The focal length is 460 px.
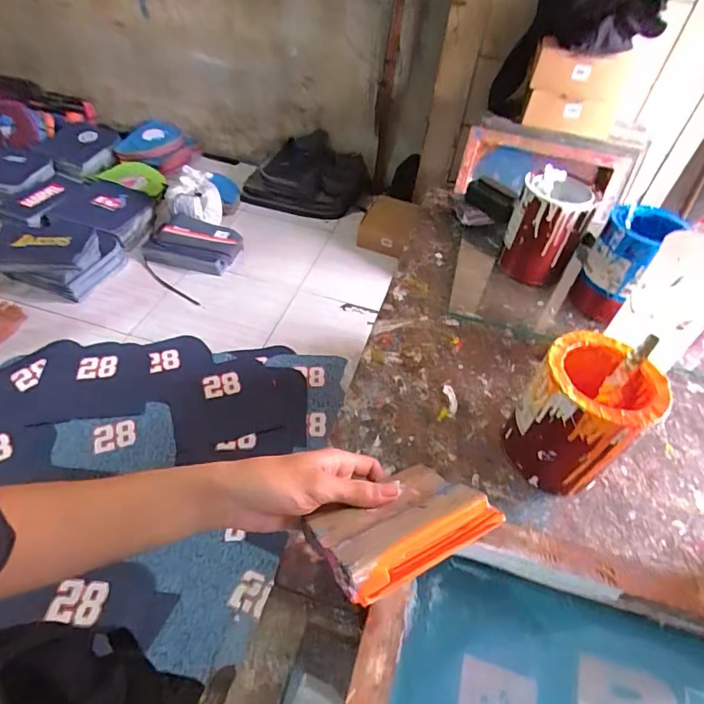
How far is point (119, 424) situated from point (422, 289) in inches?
34.23

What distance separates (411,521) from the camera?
0.337 meters

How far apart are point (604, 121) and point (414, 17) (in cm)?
66.6

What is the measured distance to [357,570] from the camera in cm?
29.3

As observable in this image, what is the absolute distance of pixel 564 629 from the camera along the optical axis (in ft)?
1.319

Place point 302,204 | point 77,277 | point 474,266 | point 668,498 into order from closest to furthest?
point 668,498 → point 474,266 → point 77,277 → point 302,204

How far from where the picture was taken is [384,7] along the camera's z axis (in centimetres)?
150.9

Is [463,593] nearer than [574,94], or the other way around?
[463,593]

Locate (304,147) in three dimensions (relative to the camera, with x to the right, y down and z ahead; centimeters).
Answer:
(-17.6, -75.0, 170.4)

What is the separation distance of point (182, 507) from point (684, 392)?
62.5 centimetres

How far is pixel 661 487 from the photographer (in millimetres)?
512

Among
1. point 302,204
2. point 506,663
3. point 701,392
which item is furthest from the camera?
point 302,204

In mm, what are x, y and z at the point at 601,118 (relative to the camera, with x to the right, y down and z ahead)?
(701, -657, 1305)

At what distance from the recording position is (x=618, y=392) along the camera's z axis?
0.461 meters

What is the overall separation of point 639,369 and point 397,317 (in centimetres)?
30.6

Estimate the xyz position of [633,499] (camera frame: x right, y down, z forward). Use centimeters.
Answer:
(30.4, 15.9, 50.0)

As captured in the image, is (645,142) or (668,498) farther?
(645,142)

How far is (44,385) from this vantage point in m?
1.220

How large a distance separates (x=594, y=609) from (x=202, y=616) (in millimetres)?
767

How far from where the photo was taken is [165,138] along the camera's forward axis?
78.20 inches

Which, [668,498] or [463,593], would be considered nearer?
[463,593]

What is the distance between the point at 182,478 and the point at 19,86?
2.614m

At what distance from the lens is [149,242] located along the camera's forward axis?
1.571 meters
